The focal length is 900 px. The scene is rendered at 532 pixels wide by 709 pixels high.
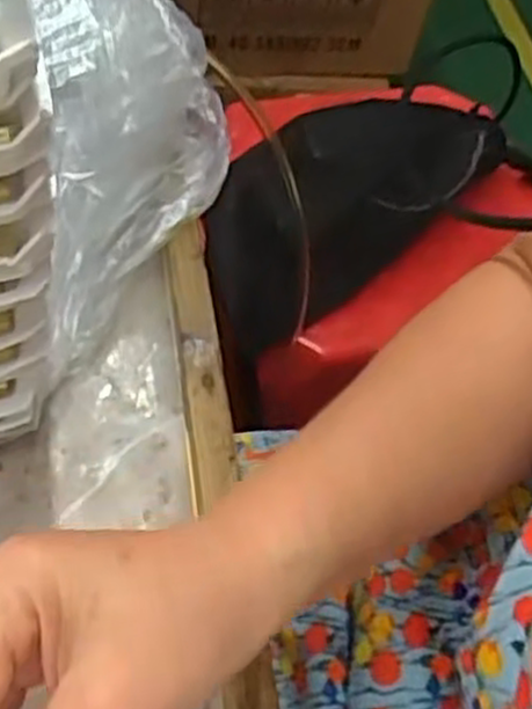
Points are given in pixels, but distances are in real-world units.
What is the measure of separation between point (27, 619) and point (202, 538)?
58mm

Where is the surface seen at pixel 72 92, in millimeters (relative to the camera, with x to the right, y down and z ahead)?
(-95, -129, 427)

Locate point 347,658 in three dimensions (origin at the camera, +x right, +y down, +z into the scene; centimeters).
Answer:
(3.6, 13.9, 43.4)

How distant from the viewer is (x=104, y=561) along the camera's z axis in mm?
258

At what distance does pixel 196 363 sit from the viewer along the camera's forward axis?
42.6 cm

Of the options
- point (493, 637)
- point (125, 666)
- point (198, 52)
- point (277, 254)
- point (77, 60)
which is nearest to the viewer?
point (125, 666)

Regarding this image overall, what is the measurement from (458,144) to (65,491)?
46.2 centimetres

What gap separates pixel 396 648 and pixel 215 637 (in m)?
0.182

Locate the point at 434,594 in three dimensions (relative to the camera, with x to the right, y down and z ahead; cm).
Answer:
(7.4, 10.7, 42.7)

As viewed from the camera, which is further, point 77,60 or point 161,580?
point 77,60

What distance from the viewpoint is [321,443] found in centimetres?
33.6

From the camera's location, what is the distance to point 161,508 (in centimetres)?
41.2

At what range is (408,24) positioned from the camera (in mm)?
1000

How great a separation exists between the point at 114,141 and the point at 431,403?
206 millimetres

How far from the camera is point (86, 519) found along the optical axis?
1.328 ft

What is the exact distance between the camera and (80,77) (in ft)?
1.386

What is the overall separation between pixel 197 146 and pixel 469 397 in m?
0.216

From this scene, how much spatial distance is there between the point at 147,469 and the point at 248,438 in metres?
0.132

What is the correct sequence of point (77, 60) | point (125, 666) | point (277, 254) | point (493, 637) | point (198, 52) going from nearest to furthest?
point (125, 666), point (493, 637), point (77, 60), point (198, 52), point (277, 254)

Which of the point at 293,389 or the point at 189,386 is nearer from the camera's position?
the point at 189,386

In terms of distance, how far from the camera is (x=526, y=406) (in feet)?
1.177

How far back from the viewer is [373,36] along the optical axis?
1.003 m
